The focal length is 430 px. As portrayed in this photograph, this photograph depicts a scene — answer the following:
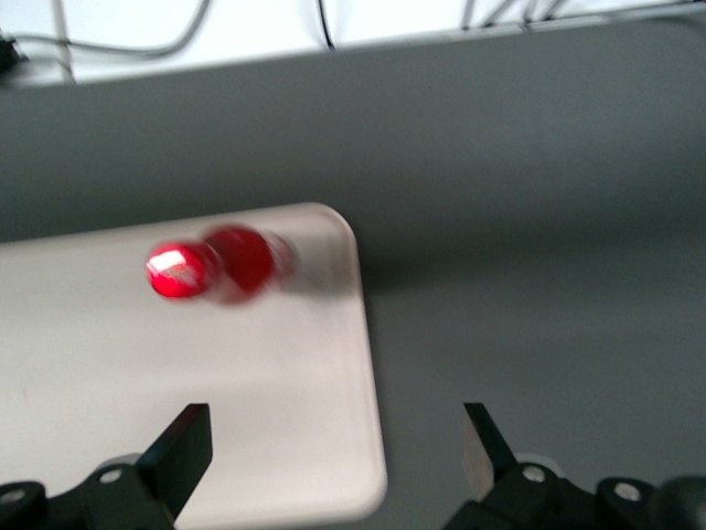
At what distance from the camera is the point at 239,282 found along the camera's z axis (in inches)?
8.84

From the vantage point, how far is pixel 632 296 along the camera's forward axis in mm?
369

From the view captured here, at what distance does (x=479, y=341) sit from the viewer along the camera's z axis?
0.37 m

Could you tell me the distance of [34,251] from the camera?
0.37 m

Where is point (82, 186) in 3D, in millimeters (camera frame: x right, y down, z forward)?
(-240, -69, 366)

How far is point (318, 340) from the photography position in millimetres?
369

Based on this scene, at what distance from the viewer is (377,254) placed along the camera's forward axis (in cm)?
36.8

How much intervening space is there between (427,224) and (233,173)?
0.17 metres

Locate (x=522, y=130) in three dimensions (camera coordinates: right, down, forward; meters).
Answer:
(0.142, -0.117, 0.367)

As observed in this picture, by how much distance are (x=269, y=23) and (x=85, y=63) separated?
167 mm

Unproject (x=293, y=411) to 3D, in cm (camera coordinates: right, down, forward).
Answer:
(-5.6, 12.7, 36.9)

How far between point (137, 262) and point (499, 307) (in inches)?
12.47

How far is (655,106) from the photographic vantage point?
0.37 metres

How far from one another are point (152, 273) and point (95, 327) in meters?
0.23

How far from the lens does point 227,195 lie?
36.7 cm

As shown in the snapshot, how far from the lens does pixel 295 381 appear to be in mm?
369

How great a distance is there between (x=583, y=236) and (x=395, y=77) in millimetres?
213

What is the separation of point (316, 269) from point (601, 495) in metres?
0.29
